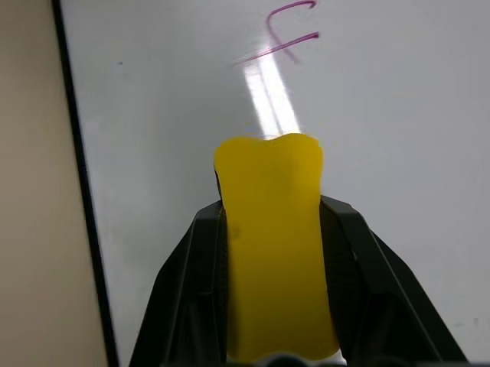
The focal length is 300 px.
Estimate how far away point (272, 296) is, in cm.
7.9
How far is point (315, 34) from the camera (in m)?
0.133
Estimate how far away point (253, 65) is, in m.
0.133
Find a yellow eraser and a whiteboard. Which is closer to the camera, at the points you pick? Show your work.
Yellow eraser: pixel (269, 177), depth ≈ 8.9 cm
Whiteboard: pixel (148, 160), depth ≈ 12.9 cm
Depths: 8.9 < 12.9
Answer: yellow eraser
